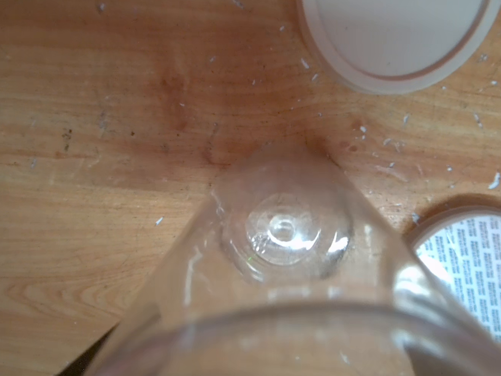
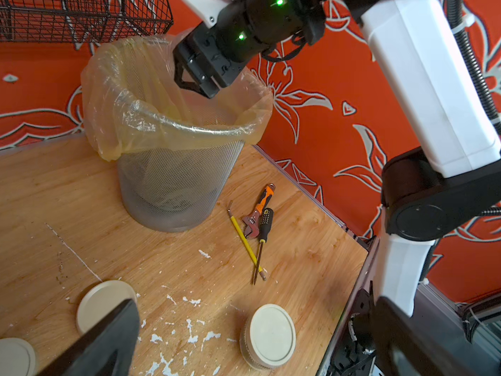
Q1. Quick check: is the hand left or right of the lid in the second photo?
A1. right

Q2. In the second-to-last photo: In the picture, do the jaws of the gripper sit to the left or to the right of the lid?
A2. left

